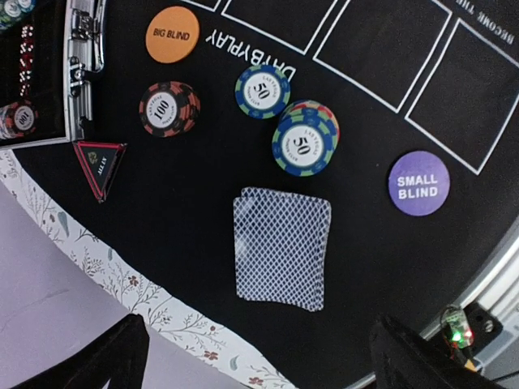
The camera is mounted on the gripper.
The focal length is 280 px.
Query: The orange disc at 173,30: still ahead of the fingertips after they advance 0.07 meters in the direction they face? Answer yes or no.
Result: Yes
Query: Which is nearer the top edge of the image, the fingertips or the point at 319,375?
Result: The fingertips
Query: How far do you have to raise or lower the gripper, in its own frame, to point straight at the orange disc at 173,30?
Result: Up: 0.121 meters
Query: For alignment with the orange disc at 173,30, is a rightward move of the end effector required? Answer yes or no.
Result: No
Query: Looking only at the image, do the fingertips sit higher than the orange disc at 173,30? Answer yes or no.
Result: No
